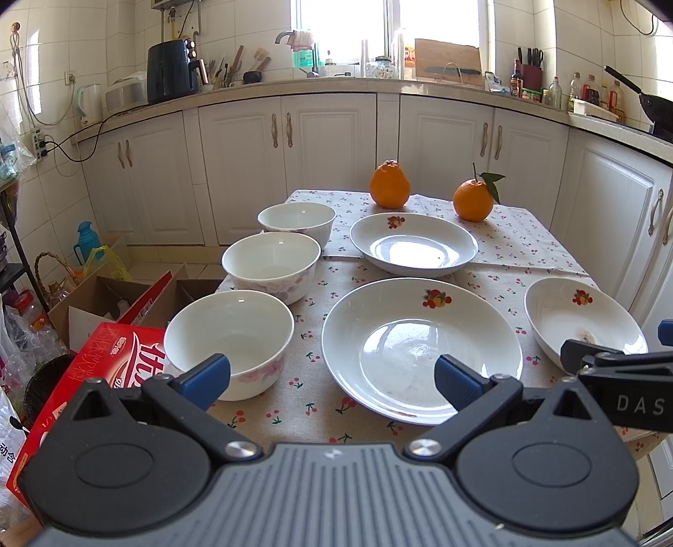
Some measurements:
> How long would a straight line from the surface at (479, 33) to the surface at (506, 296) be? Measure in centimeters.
Approx. 169.6 cm.
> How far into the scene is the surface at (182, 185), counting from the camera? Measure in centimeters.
Approx. 129.8 cm.
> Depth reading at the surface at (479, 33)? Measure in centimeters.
Approx. 116.0 cm.
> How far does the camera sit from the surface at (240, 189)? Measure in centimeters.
Approx. 128.9 cm.
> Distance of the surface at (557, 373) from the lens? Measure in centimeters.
Approx. 24.8 cm.
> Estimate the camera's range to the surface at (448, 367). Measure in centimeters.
Approx. 12.2 cm.
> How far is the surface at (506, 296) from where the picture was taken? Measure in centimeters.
Approx. 36.0 cm.
